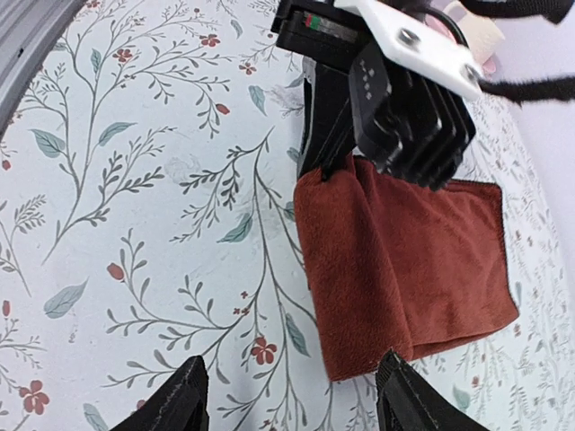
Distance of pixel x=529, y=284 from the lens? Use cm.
29

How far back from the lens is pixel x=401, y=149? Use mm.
75

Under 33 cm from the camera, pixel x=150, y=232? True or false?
True.

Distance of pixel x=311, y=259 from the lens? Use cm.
17

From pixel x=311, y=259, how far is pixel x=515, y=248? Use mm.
300

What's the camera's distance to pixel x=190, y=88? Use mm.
205

